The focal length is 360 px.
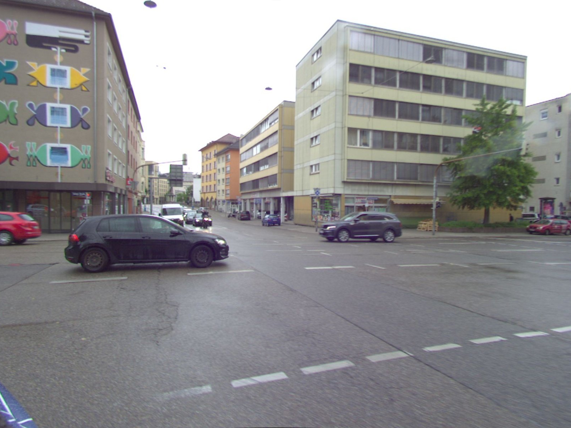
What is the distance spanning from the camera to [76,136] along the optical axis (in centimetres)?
2612

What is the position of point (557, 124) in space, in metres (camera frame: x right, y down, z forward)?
(32.54, -10.44, 43.24)

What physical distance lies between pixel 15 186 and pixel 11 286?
66.6 ft

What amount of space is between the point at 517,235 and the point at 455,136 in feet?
37.7

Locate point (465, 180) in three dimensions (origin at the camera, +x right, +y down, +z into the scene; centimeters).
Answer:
(1664, -302, 3323)

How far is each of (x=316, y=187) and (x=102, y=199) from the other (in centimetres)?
2098

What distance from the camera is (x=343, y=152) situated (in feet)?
112

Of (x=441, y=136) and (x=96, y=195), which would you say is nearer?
(x=96, y=195)

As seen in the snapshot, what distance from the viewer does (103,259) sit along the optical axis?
872 centimetres

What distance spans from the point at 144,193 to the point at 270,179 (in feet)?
98.0

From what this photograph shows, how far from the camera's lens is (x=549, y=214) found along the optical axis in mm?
36451

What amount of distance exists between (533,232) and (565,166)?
1613cm

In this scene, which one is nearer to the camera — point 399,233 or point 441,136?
point 399,233

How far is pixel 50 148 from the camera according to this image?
25583 mm

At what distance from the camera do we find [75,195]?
26.3m

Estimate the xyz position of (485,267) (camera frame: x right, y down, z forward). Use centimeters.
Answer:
(651, 169, 1175)

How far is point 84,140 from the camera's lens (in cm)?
2631

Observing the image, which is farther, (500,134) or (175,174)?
(175,174)

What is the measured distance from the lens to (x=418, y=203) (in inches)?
1462

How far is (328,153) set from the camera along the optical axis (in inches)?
1397

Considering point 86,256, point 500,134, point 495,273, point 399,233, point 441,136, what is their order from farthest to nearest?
point 441,136 → point 500,134 → point 399,233 → point 495,273 → point 86,256

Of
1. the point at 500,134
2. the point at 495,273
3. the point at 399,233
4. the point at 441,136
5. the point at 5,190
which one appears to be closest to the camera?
the point at 495,273

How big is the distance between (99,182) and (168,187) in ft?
113
